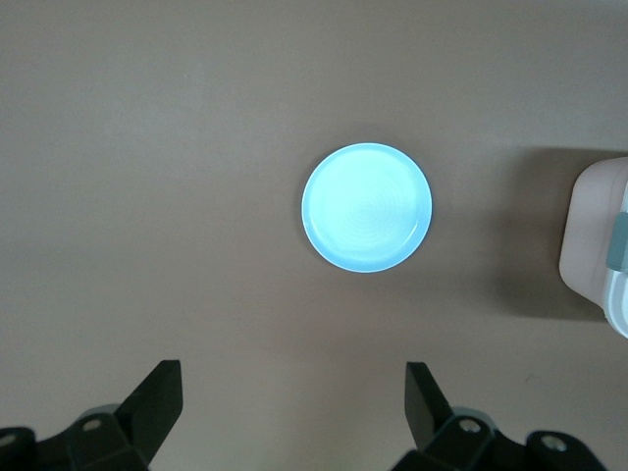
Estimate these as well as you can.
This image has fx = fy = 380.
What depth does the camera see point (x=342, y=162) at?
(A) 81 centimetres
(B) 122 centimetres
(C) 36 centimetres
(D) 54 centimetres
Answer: D
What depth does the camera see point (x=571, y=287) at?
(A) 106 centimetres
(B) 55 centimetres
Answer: B
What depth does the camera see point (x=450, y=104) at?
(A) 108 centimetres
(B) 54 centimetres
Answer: B
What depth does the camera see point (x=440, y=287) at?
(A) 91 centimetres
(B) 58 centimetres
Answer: B
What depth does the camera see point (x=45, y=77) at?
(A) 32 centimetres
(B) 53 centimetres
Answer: B
